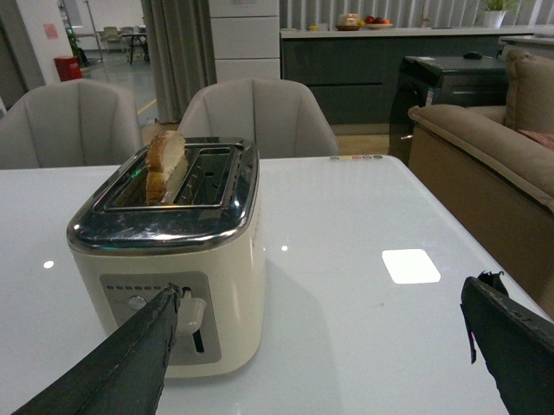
Looking through the camera, the beige sofa at (484, 130) is about 49 inches away.
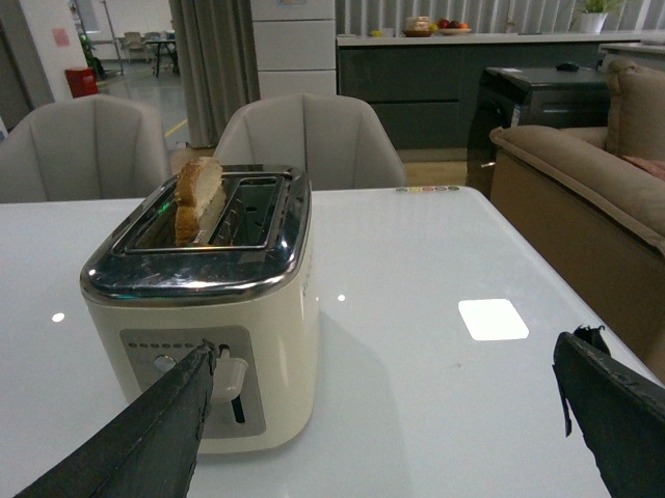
Looking through the camera, the surface at (58, 347) is about 19 inches away.
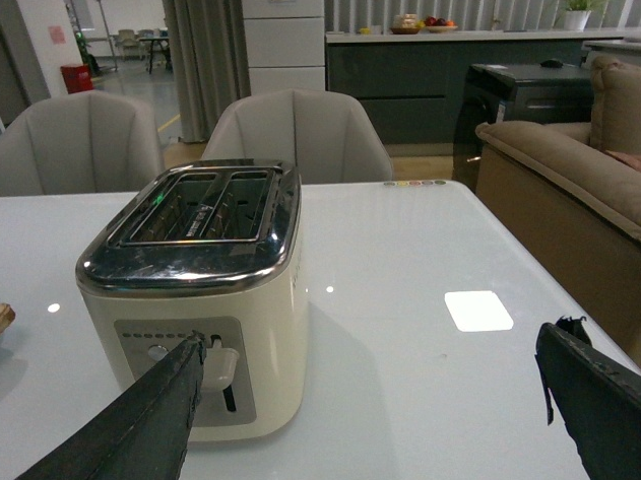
Looking through the camera, the surface at (124, 216) is about 13 inches away.
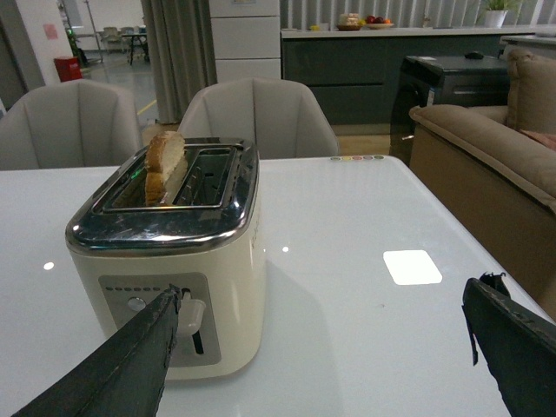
Looking through the camera, the sofa at (486, 155) is about 47 inches away.
